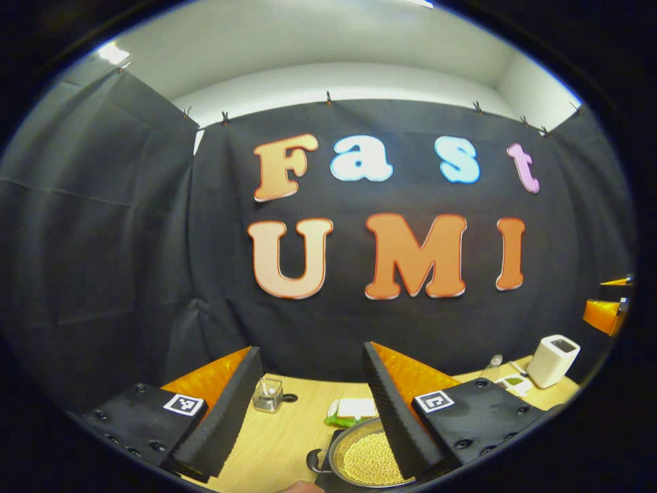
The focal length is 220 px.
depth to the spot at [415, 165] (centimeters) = 70.8
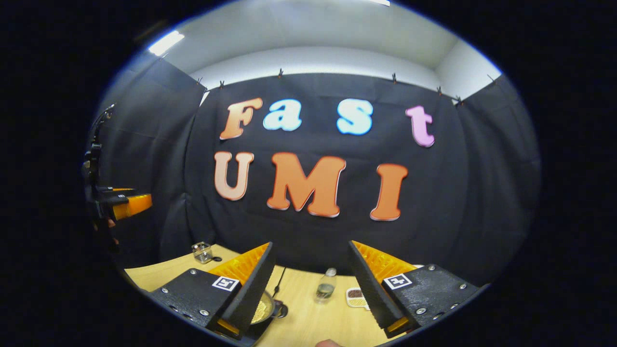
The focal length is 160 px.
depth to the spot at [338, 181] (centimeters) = 70.6
